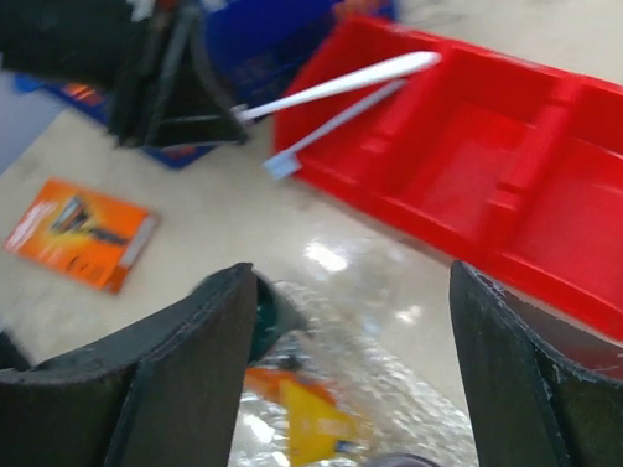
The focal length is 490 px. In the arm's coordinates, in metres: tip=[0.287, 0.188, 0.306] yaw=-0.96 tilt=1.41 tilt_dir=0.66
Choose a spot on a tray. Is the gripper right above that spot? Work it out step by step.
Tray: at (463, 144)
Spot straight below the gripper: (453, 409)
Gap right in the picture: about 0.036 m
Gap up in the picture: about 0.248 m
Picture right, in the arm's axes = (cos(yaw), sin(yaw)) = (cos(-0.96), sin(-0.96)) = (0.574, -0.819)
Picture up, in the arm's axes = (-sin(yaw), cos(yaw)) = (0.819, 0.574)
Move = gap right * picture right + gap up * picture up = 0.036 * (0.574, -0.819) + 0.248 * (0.819, 0.574) = (0.224, 0.113) m
Goal = tip + move = (0.287, 0.188) + (0.224, 0.113) = (0.511, 0.301) m
Length of the move = sqrt(0.224^2 + 0.113^2) = 0.251 m
Lined up (within 0.02 m)? 0.251 >= 0.02, so no
